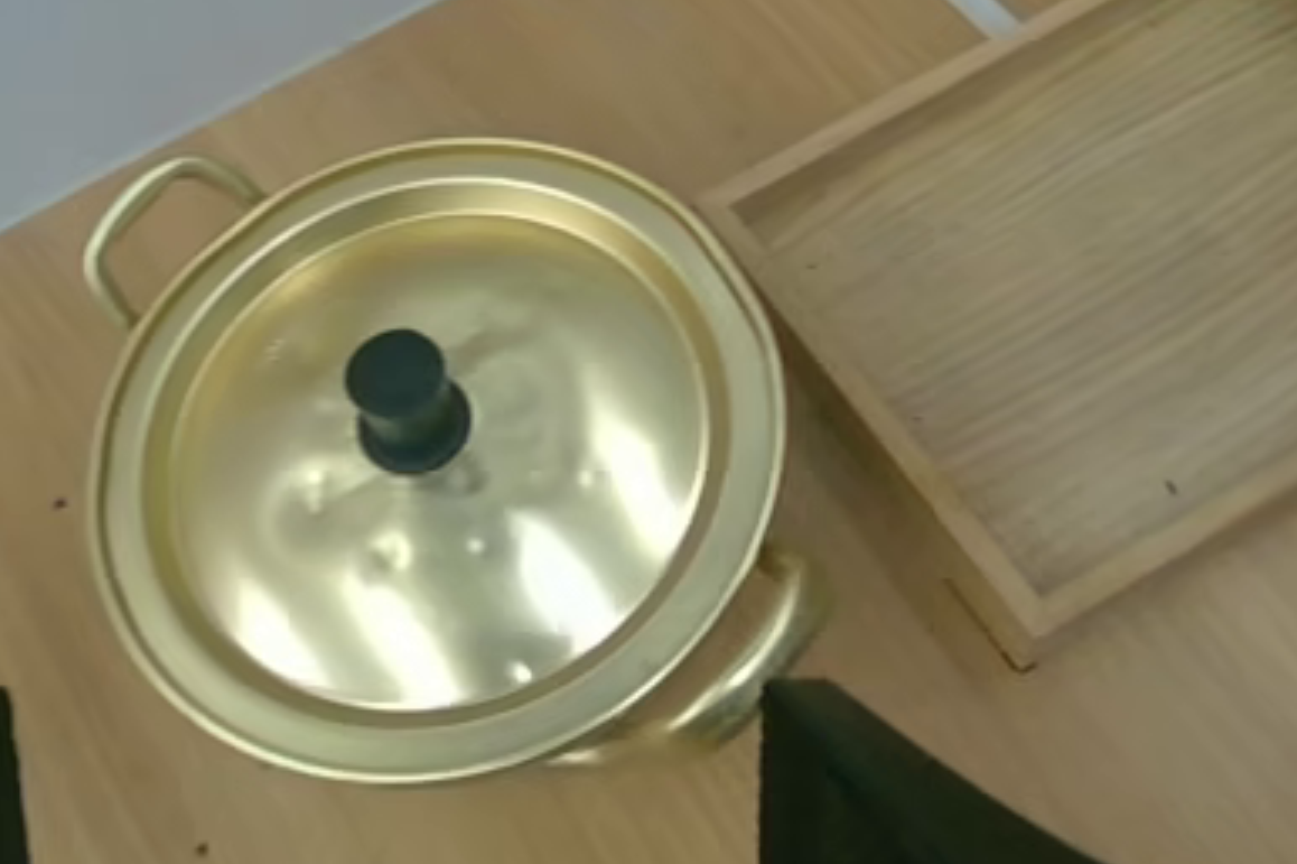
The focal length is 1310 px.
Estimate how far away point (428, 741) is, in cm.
28.0
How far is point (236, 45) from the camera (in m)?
0.452
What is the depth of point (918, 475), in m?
0.339
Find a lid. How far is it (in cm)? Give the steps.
Pixel: (522, 536)
Opposite edges: (92, 487), (786, 434)
Size in pixels = sqrt((786 - 92)^2 + (487 - 434)^2) = 696 px
Real size: about 16.7 cm
Depth = focal length * real size / size in pixels = 1310 * 16.7 / 696 = 31.4 cm
